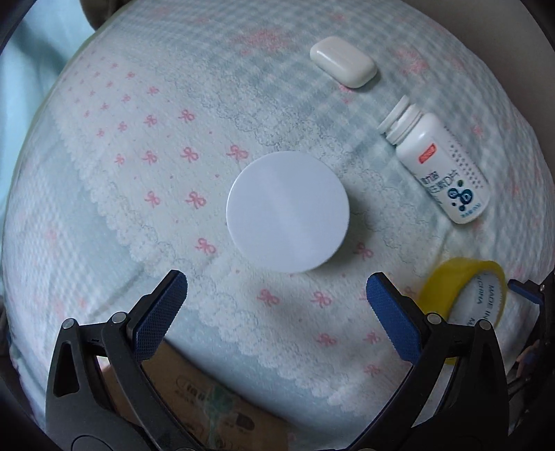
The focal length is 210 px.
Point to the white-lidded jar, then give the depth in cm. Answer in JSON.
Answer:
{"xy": [287, 209], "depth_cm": 11.0}

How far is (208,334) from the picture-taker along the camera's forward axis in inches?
5.67

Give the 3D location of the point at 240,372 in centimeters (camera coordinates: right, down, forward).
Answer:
(-3.1, 13.5, 14.1)

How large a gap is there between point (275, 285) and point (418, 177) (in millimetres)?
131

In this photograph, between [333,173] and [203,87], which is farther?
[203,87]

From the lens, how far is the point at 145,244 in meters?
0.147

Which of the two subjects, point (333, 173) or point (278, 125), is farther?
point (278, 125)

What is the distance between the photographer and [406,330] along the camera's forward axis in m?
0.063

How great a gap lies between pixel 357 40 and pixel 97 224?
1.015 ft

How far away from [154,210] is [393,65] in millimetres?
253

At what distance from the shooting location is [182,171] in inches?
5.88

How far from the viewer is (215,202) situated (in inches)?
5.83

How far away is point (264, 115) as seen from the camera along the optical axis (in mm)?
150

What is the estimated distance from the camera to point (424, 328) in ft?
0.188

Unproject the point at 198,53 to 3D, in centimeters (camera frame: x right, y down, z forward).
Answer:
(-7.8, -15.7, 15.6)

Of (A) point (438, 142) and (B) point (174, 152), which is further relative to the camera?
(B) point (174, 152)

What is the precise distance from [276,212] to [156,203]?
4.04 inches

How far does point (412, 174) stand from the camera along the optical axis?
0.450 feet
